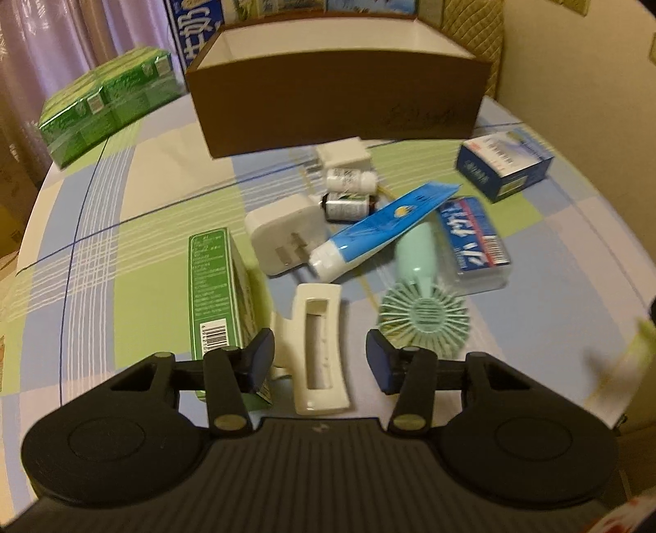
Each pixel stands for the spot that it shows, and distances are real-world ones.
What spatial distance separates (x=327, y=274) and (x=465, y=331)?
0.10 meters

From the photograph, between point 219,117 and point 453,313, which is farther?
point 219,117

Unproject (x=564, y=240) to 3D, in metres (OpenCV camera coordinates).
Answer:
(0.263, -0.022, 0.252)

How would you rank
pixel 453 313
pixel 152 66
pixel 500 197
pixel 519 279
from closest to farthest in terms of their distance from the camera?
pixel 453 313
pixel 519 279
pixel 500 197
pixel 152 66

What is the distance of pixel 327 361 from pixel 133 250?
226 mm

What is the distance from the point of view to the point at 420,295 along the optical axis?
192 millimetres

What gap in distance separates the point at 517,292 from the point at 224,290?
233 millimetres

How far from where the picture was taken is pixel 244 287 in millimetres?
215

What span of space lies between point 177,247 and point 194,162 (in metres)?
0.13

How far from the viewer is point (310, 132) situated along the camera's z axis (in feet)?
1.08

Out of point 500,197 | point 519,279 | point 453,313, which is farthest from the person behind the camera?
point 500,197

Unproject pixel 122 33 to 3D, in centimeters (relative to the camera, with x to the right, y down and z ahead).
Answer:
(-87.6, -100.7, 84.5)

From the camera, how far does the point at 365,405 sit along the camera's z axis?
184 millimetres

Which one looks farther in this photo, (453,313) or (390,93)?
(390,93)

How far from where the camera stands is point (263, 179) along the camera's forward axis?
1.037 feet

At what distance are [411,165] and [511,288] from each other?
0.569ft

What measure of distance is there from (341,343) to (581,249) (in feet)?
0.92

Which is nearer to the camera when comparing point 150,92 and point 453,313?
point 453,313

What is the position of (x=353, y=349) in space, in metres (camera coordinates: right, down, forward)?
(0.023, 0.062, 0.208)

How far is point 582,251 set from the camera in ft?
0.79

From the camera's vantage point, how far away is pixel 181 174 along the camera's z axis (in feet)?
1.08

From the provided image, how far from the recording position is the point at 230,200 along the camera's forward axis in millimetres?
301

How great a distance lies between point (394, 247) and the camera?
25.6cm
